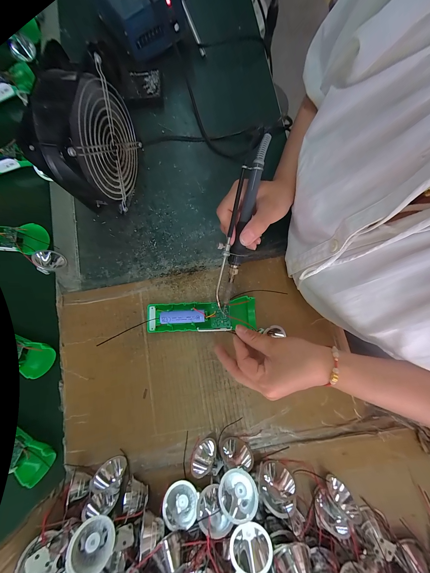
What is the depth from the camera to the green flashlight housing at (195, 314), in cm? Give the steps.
Edges: (147, 317), (255, 313)
Physical span across the line of sight: about 15.8 cm
Span in pixels = sqrt((255 - 147)^2 + (317 - 313)^2) = 108 px
Focal length: about 200 px
Distance = focal length * physical span / span in pixels = 200 * 15.8 / 108 = 29.3 cm
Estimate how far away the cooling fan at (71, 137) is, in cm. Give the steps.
Edges: (93, 43), (94, 211)
Physical span across the line of sight: about 22.9 cm
Span in pixels = sqrt((94 - 93)^2 + (211 - 43)^2) = 168 px
Distance = focal length * physical span / span in pixels = 200 * 22.9 / 168 = 27.3 cm
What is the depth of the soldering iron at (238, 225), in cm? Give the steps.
Edges: (264, 134), (225, 314)
Physical span across the line of sight: about 21.9 cm
Span in pixels = sqrt((264 - 225)^2 + (314 - 134)^2) = 184 px
Distance = focal length * physical span / span in pixels = 200 * 21.9 / 184 = 23.8 cm
